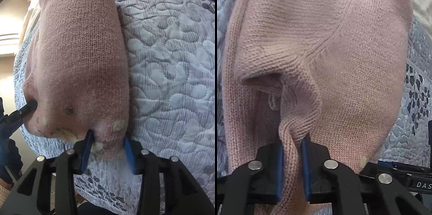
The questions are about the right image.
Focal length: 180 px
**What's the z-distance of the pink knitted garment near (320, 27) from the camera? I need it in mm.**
Roughly 133 mm from the viewpoint.

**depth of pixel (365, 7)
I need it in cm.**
About 16.1 cm.

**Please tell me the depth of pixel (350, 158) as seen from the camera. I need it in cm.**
It's roughly 15.5 cm from the lens.

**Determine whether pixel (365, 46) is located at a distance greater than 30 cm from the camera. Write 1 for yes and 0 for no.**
0

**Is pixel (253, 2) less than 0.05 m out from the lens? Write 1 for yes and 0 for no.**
0

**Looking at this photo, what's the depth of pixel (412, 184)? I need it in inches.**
I'd say 6.8 in.

